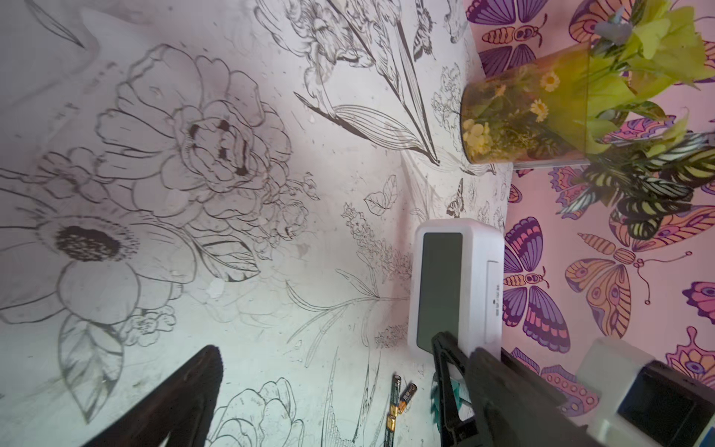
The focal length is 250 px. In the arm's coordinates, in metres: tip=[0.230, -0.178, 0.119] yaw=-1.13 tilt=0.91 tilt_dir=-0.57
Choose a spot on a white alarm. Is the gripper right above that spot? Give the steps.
White alarm: at (458, 263)
Spot straight below the gripper: (226, 296)
Offset right in the picture ≈ 0.168 m
Offset up in the picture ≈ 0.007 m
Picture right, in the arm's axes = (cos(yaw), sin(yaw)) = (cos(-1.13), sin(-1.13)) = (0.427, -0.904)
Picture up, in the arm's axes = (-sin(yaw), cos(yaw)) = (0.904, 0.427)
Move = offset right × picture right + offset up × picture up = 0.168 × (0.427, -0.904) + 0.007 × (0.904, 0.427) = (0.078, -0.149) m
Target = tip + move = (0.230, -0.178) + (0.078, -0.149) = (0.308, -0.327) m
Distance to move = √(0.078² + (-0.149)²) = 0.168 m
Lined up (within 0.02 m)? 0.168 ≥ 0.02, so no
